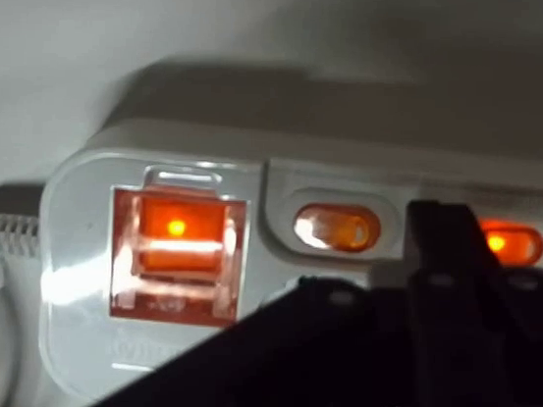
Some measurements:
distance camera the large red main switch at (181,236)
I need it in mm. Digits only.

184

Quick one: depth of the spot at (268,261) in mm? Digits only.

186

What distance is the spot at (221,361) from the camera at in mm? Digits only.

105

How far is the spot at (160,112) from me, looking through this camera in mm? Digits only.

215

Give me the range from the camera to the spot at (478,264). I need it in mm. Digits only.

137

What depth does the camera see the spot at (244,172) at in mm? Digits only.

178

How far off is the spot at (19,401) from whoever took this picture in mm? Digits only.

247

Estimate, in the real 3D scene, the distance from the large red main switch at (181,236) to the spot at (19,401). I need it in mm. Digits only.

104

